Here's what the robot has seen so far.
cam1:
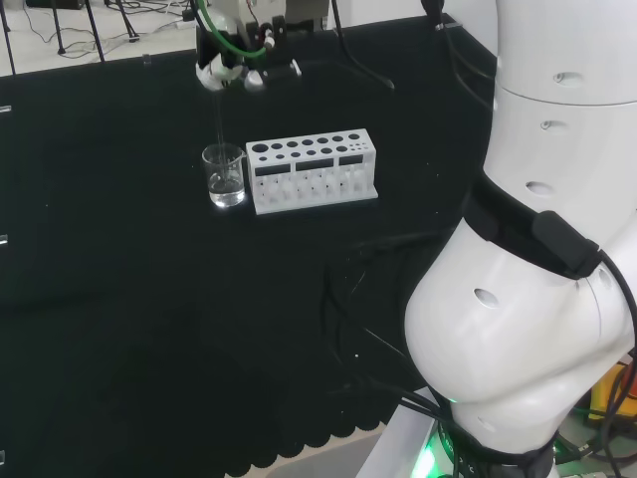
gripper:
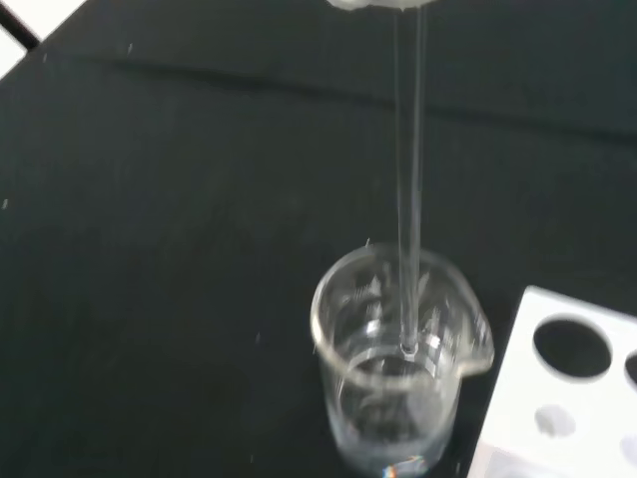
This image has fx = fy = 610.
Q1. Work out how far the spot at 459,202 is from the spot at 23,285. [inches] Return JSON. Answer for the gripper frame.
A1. {"answer_in": 11.6}

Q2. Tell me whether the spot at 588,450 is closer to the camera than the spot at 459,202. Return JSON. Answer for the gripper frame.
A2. {"answer": true}

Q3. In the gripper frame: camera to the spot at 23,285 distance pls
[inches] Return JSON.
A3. {"answer_in": 15.8}

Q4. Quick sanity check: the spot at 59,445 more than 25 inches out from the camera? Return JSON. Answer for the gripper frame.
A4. {"answer": false}

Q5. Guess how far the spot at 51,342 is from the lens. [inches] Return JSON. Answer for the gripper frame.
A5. {"answer_in": 14.6}

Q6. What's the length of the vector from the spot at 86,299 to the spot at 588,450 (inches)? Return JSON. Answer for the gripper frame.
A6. {"answer_in": 11.8}

